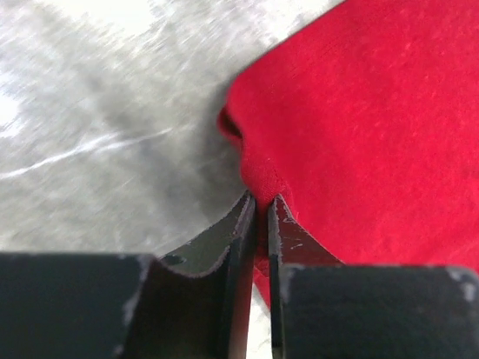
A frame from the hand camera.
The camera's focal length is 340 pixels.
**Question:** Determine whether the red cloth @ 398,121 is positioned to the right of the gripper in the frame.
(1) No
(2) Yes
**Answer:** (2) Yes

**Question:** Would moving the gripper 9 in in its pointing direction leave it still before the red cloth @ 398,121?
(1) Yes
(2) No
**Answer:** (2) No

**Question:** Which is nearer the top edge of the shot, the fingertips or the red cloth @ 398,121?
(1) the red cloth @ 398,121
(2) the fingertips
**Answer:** (1) the red cloth @ 398,121

